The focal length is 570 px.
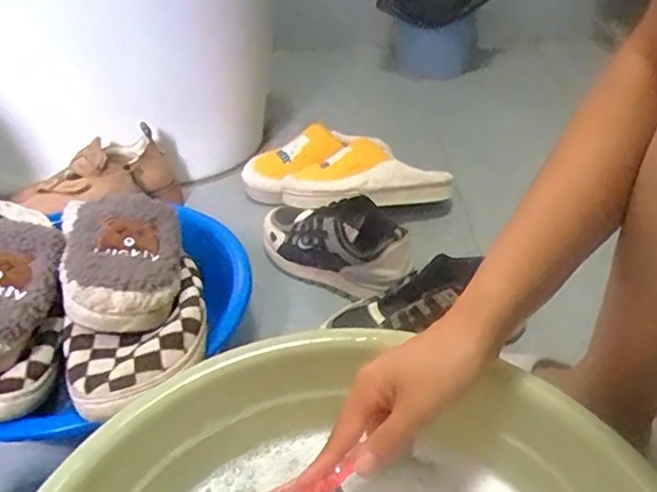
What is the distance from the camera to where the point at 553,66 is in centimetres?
138.0

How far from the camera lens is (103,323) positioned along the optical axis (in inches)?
19.58

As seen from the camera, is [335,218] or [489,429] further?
[335,218]

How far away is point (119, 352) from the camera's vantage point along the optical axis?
500 millimetres

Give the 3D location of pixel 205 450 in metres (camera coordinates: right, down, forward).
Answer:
(-0.095, 0.158, 0.445)

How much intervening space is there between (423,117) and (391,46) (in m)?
0.180

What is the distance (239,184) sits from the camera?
101.1 cm

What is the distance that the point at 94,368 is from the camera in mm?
479

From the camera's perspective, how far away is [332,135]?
91.1 cm

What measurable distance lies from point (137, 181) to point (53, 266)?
0.315 meters

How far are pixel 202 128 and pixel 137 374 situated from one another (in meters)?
0.558

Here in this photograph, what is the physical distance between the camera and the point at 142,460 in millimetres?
414

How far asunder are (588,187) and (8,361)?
1.541ft

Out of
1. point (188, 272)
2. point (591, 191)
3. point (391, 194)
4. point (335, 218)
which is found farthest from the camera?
point (391, 194)

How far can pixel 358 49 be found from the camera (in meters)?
1.257

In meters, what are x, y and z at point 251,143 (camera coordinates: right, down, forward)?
(-0.138, -0.185, 1.034)

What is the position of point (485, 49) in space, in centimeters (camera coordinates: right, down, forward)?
(37.2, -46.7, 135.5)

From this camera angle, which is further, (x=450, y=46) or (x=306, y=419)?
(x=450, y=46)

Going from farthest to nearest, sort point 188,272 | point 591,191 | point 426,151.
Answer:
point 426,151
point 188,272
point 591,191

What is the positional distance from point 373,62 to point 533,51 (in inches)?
16.10

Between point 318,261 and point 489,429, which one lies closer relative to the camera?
point 489,429

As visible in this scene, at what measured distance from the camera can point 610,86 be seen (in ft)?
1.215

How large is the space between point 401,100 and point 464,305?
39.57 inches
